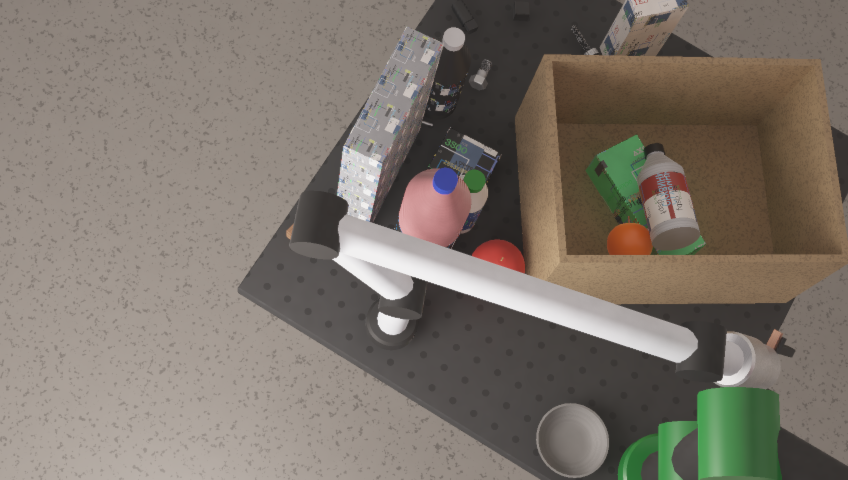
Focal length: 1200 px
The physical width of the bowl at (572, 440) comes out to 0.3 feet.
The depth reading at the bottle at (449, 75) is 5.6 feet.
